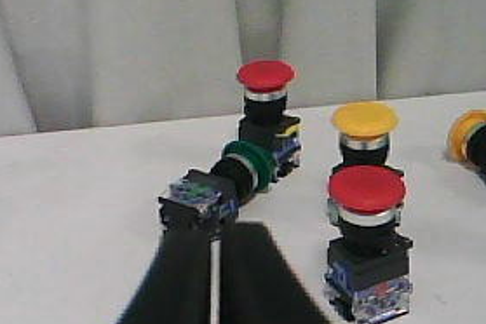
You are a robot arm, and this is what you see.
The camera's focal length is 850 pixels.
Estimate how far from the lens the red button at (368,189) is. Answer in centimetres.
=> around 41.8 centimeters
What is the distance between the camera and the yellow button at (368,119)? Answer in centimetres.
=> around 48.5 centimeters
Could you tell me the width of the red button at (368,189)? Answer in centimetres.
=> around 3.7 centimeters
